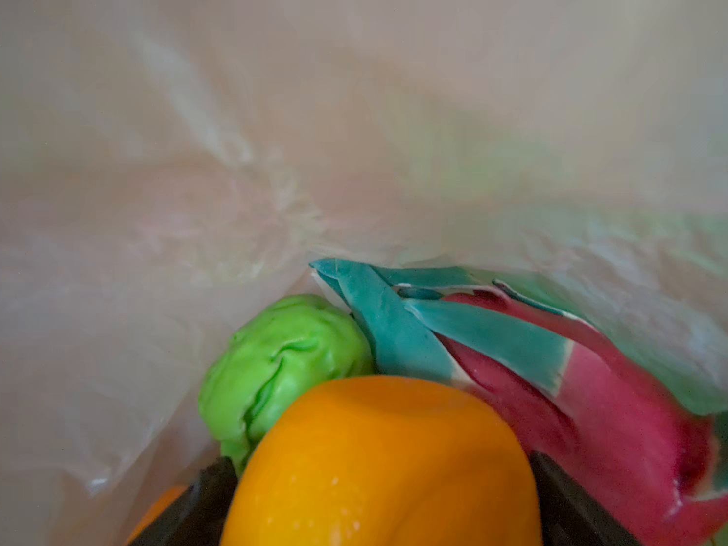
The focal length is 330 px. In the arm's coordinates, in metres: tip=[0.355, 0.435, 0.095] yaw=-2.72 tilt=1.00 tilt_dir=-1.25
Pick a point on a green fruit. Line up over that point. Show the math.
Green fruit: pixel (303, 345)
Going straight down, the gripper lands at: (378, 472)
Error right in the image ~ -0.026 m
Error up in the image ~ 0.037 m
Image right, in the arm's axes = (cos(yaw), sin(yaw)) = (cos(-2.72), sin(-2.72)) = (-0.912, -0.409)
Image up, in the arm's axes = (-sin(yaw), cos(yaw)) = (0.409, -0.912)
Move = error right * image right + error up * image up = -0.026 * (-0.912, -0.409) + 0.037 * (0.409, -0.912) = (0.039, -0.023) m
Goal = tip + move = (0.355, 0.435) + (0.039, -0.023) = (0.394, 0.412) m
Distance to move = sqrt(0.039**2 + (-0.023)**2) = 0.045 m
Lined up to begin with (within 0.02 m)? 0.045 >= 0.02, so no
